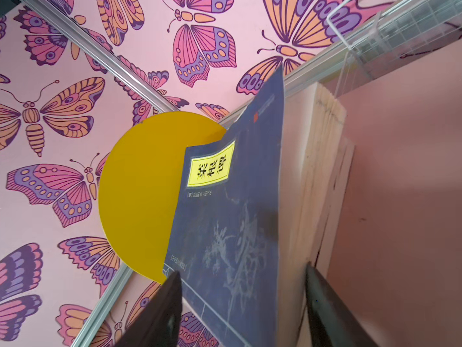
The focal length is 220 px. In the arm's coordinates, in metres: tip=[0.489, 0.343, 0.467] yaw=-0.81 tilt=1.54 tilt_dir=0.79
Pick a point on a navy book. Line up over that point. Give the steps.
Navy book: pixel (230, 302)
Going straight down, the gripper lands at: (309, 323)
Error right in the picture ≈ -0.016 m
Error up in the picture ≈ 0.002 m
Picture right, in the arm's axes = (cos(yaw), sin(yaw)) = (cos(-0.81), sin(-0.81)) = (0.689, -0.724)
Picture up, in the arm's axes = (-sin(yaw), cos(yaw)) = (0.724, 0.689)
Move = error right · picture right + error up · picture up = -0.016 · (0.689, -0.724) + 0.002 · (0.724, 0.689) = (-0.010, 0.013) m
Target = tip + move = (0.489, 0.343) + (-0.010, 0.013) = (0.479, 0.356) m
Distance to move = √((-0.010)² + 0.013²) = 0.016 m
Lined up already (within 0.02 m)? 0.016 < 0.02, so yes
